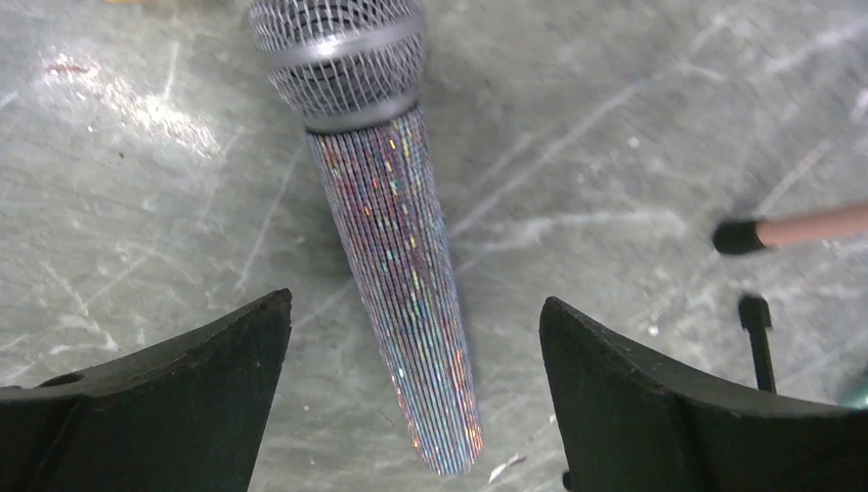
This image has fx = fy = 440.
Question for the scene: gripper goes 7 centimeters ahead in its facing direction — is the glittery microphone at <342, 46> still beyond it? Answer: no
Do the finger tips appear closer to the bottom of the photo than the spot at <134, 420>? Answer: no
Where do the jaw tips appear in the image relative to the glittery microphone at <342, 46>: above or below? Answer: below
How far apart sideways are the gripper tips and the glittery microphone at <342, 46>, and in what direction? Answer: left by 0.7 inches
